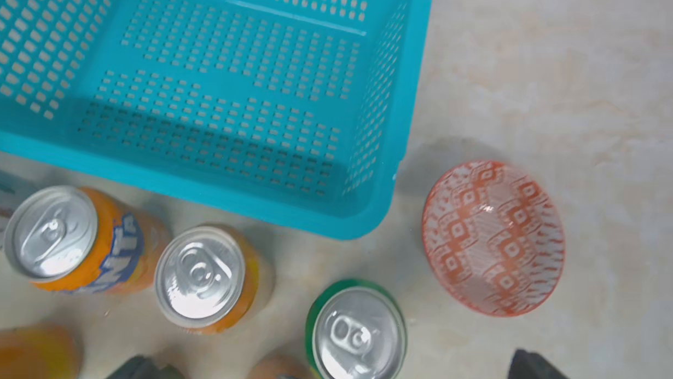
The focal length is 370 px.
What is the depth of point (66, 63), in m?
0.35
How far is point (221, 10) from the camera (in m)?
0.41
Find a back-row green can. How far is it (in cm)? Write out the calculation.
Location: (355, 339)
Edge pixels: (306, 338), (406, 338)
Apparent span = 406 - 306 = 100 px
Physical span ≈ 5.9 cm
Depth = focal length * physical span / apparent span = 370 * 5.9 / 100 = 21.8 cm
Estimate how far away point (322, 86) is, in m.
0.39
